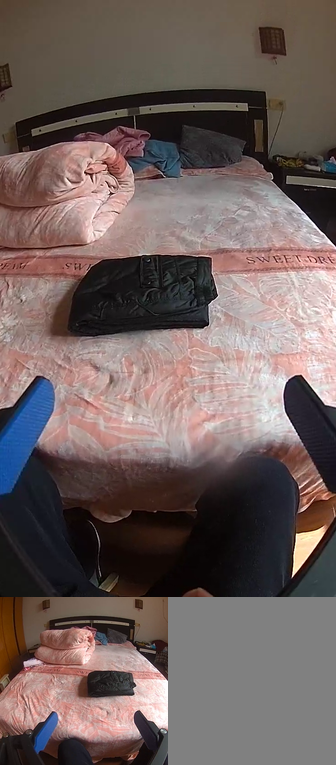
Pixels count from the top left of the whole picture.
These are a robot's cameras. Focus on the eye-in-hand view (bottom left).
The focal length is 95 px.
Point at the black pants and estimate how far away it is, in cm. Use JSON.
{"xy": [110, 683], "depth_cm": 58.8}
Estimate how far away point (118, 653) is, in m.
1.276
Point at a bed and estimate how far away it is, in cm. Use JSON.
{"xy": [80, 718], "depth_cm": 47.4}
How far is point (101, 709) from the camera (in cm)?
52.1
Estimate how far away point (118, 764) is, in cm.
56.9
